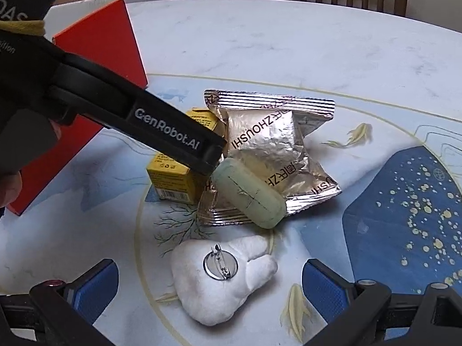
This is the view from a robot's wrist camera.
Input: Which way should the wrist camera pan, right or left, to push the open box at pixel (107, 40) out of the image soonest?
Output: Right
Input: If you slide a card upward over the picture from the bottom, which of the foil snack packet at pixel (271, 137) or the plush brooch disappears sooner?
Output: The plush brooch
Input: Suppose the gripper picks items starting from the bottom of the frame and working up. Which of the foil snack packet at pixel (271, 137) or the plush brooch does it pick first?
Output: The plush brooch
